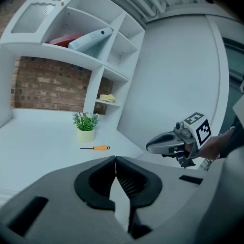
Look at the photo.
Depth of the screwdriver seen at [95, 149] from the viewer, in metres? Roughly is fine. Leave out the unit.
0.38
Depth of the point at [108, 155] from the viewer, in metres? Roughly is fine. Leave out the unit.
0.38
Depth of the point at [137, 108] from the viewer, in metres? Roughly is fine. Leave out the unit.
0.94
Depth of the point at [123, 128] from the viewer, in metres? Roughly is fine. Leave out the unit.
1.10
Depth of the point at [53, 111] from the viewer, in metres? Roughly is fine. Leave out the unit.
0.46
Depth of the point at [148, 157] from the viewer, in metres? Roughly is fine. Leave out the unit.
0.81
